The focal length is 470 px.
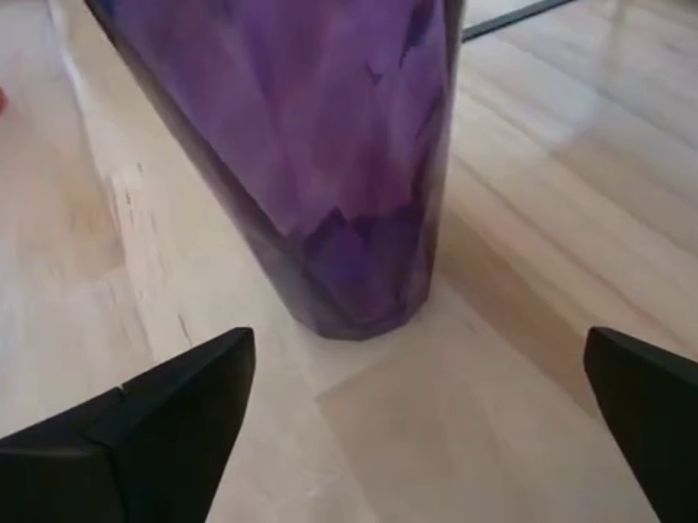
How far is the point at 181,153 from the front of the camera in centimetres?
27.6

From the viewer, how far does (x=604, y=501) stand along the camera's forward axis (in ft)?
0.441

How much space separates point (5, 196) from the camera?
0.275 meters

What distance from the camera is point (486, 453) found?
0.148m

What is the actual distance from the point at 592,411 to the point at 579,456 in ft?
0.054

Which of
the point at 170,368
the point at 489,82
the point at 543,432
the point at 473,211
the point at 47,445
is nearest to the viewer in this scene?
the point at 47,445

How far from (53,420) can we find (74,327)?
160mm

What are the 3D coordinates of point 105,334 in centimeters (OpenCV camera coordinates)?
(-10.0, 3.0, 20.2)

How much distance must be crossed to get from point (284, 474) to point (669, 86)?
28.3cm

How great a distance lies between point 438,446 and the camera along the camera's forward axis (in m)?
0.152

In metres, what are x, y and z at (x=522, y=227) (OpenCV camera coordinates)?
(0.077, -0.015, 0.205)

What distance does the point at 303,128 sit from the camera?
10.3 cm

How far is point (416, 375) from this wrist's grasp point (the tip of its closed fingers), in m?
0.065

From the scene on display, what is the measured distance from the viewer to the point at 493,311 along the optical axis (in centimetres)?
18.1

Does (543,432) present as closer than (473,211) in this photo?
Yes

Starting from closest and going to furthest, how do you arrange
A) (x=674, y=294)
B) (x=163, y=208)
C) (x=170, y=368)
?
(x=170, y=368) < (x=674, y=294) < (x=163, y=208)

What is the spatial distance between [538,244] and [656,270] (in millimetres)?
47

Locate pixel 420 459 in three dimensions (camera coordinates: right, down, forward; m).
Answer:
(0.023, 0.064, 0.151)

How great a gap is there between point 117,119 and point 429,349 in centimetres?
25.4

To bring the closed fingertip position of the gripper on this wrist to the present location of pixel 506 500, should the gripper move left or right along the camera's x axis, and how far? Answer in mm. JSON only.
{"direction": "right", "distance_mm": 30}

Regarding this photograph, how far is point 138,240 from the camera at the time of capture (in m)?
0.235

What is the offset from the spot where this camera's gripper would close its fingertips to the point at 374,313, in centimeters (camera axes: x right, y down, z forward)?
(-0.9, -0.1, 5.9)

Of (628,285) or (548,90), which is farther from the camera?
(548,90)

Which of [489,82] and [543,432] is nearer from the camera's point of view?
[543,432]

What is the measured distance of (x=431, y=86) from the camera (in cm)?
10.7

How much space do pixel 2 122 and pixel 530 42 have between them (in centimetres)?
35.3

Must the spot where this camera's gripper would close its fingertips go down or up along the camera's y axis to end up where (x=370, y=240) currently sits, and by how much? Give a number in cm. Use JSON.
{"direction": "up", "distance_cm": 2.5}
